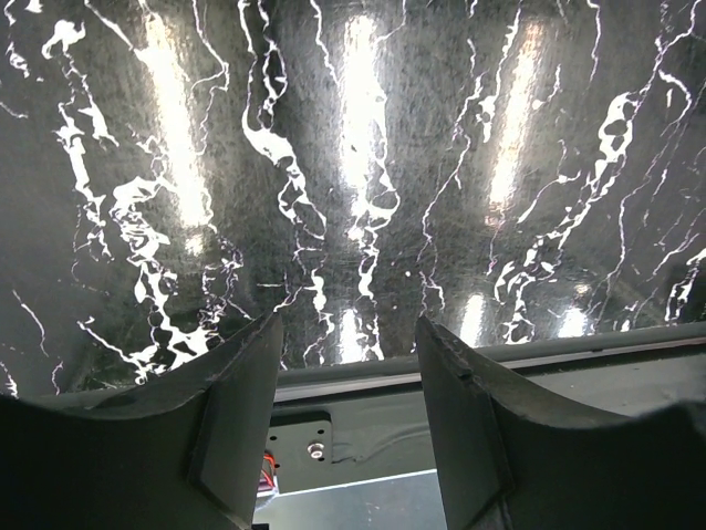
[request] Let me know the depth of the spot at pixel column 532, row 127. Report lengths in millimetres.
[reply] 262mm from the camera.
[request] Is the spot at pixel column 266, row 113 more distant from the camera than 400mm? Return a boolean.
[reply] false
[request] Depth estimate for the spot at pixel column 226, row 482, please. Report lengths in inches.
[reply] Depth: 3in.
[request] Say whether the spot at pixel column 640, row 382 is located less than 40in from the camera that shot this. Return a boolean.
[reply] true
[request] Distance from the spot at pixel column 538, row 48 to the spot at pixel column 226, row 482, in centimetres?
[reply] Somewhere around 26cm.
